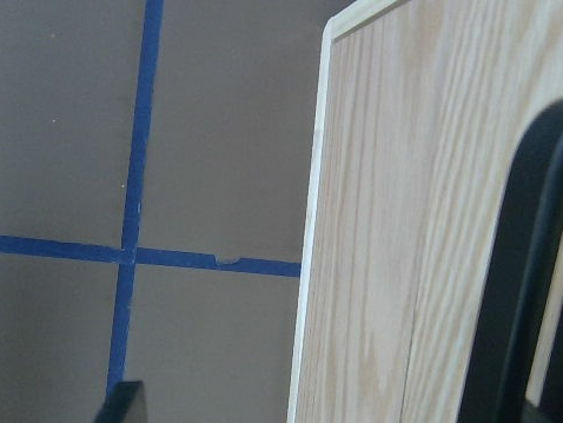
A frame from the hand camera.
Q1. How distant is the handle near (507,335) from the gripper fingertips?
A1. That's about 0.064 meters.

